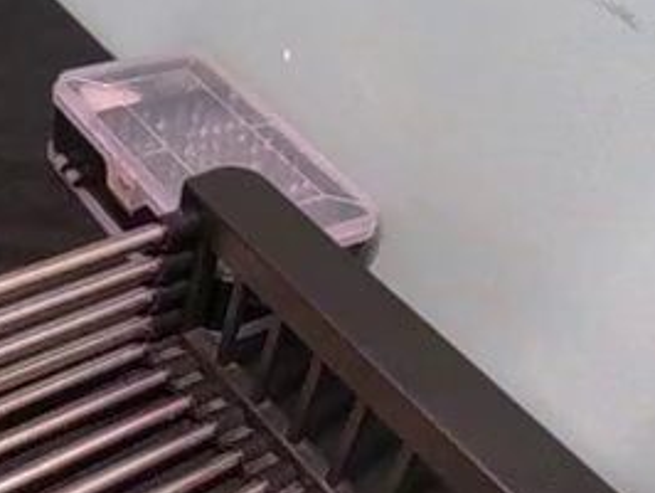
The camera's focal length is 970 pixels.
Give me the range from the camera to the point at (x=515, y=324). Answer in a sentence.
In camera coordinates, the point at (x=515, y=324) has a depth of 40.1 cm.
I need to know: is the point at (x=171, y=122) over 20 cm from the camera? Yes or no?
yes
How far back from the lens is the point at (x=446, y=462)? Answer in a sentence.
The camera sees the point at (x=446, y=462) at a depth of 29.4 cm.
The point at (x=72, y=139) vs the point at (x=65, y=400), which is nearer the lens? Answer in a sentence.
The point at (x=72, y=139) and the point at (x=65, y=400) differ in depth, and the closer of them is the point at (x=65, y=400).
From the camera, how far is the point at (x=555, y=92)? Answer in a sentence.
The range from the camera to the point at (x=555, y=92) is 35.8 cm.
